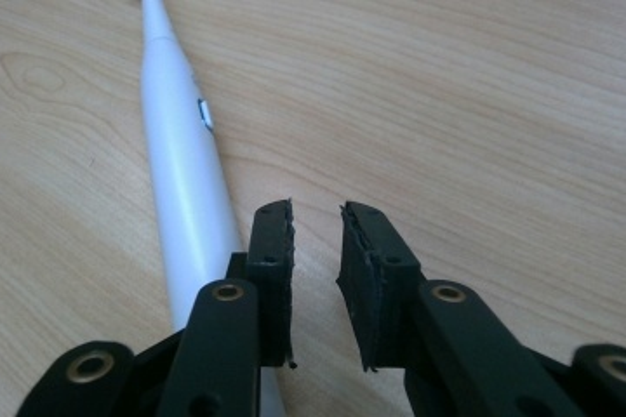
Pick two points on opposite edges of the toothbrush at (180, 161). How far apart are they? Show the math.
Physical size ≈ 2.4 cm
Edges: (151, 166), (216, 157)
Apparent size = √((216 − 151)² + (166 − 157)²) = 66 px
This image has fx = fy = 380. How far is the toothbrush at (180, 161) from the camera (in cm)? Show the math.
Distance = focal length × physical size / apparent size = 380 × 2.4 / 66 = 13.8 cm
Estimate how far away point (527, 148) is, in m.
0.14
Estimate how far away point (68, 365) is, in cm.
5.6
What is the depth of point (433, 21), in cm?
17.4
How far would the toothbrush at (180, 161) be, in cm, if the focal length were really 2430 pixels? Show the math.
Distance = focal length × physical size / apparent size = 2430 × 2.4 / 66 = 88.4 cm
